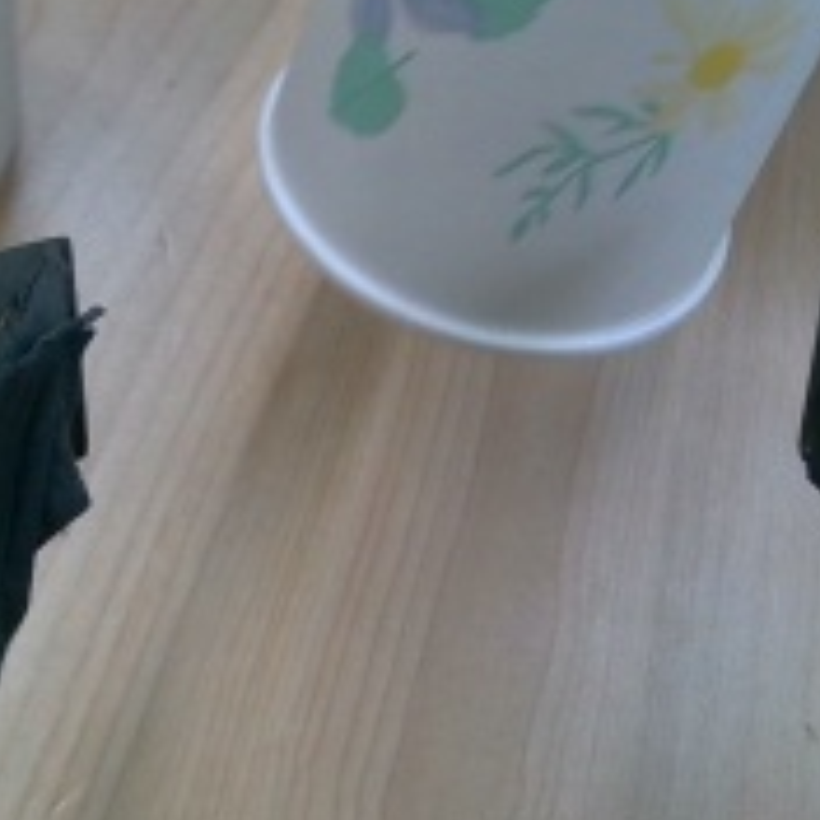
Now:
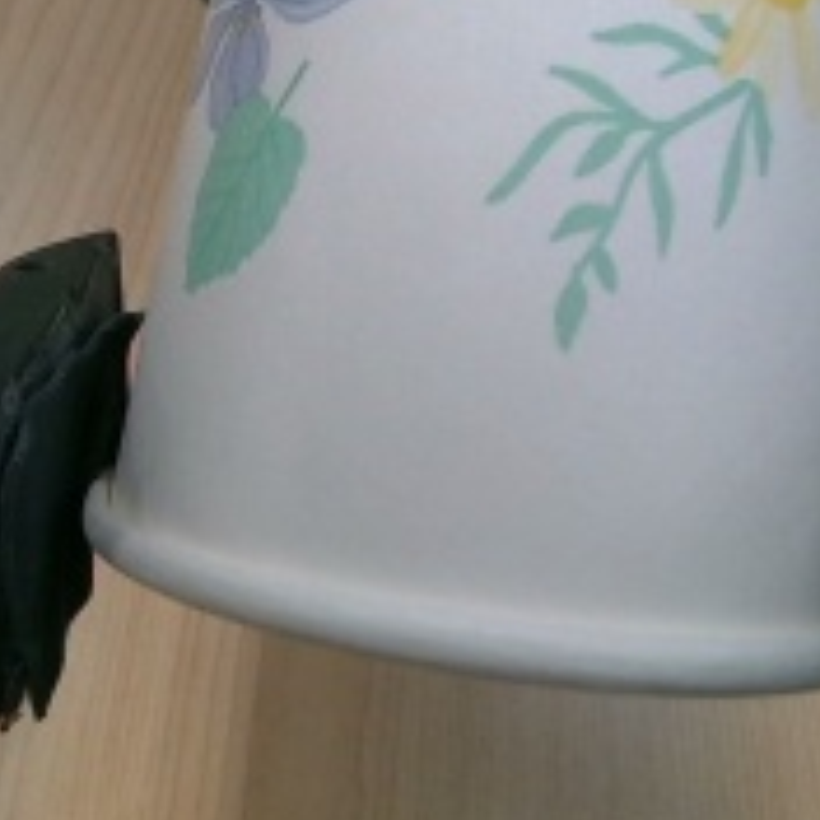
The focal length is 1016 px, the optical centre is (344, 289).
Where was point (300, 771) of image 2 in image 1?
[461, 741]
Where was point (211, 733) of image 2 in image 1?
[371, 678]
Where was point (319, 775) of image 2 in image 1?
[480, 751]
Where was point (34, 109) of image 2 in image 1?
out of view
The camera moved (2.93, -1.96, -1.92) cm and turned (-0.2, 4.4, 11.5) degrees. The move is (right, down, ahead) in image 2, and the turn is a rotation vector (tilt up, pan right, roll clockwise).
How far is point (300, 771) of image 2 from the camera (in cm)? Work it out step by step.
Same point in image 1: (461, 741)
Lens distortion: small
Corrected for the turn = (461, 741) rotated by (0.2, -4.4, -11.5) degrees = (469, 708)
Shift in x = 469 - 300 = 169 px
Pixels from centre = 469 - 344 = 125 px
Depth = (focal length * move right - pixels from centre * move ahead) / shift = (1016 * 2.93 - 125 * (-1.92)) / 169 = (2976.88 - (-240)) / 169 = 3216.88 / 169 = 19.0 cm
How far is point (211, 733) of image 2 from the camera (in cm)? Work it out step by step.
Same point in image 1: (371, 678)
Lens distortion: small
Corrected for the turn = (371, 678) rotated by (0.2, -4.4, -11.5) degrees = (370, 668)
Shift in x = 370 - 211 = 159 px
Pixels from centre = 370 - 344 = 26 px
Depth = (focal length * move right - pixels from centre * move ahead) / shift = (1016 * 2.93 - 26 * (-1.92)) / 159 = (2976.88 - (-49.92)) / 159 = 3026.8 / 159 = 19.0 cm
